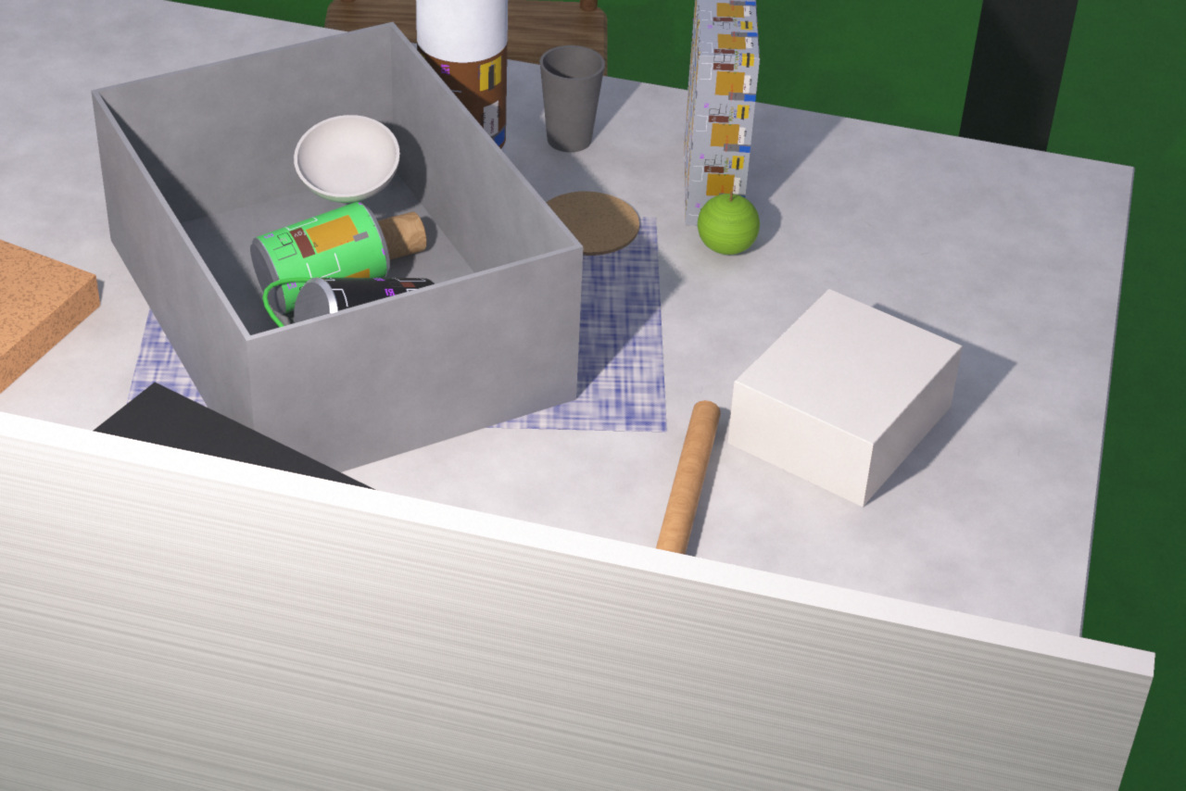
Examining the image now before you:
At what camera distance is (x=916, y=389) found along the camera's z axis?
183.8 centimetres

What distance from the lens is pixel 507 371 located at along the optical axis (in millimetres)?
1858

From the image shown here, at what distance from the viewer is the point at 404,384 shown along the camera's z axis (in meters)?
1.809

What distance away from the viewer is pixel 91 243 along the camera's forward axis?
6.789 feet

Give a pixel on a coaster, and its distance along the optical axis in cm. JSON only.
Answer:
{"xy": [597, 220], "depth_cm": 212.2}

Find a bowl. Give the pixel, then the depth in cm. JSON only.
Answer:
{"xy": [346, 158], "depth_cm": 202.4}

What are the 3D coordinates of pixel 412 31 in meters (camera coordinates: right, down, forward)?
(-0.279, -0.562, 3.321)

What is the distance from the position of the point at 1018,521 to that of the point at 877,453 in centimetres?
13.7

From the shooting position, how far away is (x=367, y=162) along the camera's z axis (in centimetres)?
202.2

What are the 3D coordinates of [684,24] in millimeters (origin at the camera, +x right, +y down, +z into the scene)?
(181, -736, 4261)

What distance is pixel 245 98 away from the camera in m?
2.042

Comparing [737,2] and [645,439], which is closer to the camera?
[645,439]

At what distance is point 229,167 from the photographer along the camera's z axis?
2.081m

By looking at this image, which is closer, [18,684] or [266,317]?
[18,684]

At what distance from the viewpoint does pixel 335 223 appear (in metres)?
1.950

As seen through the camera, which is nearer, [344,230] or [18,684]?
[18,684]

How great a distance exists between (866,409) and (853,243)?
0.345m

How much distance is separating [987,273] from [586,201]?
0.401 m

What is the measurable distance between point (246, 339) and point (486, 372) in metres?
0.236
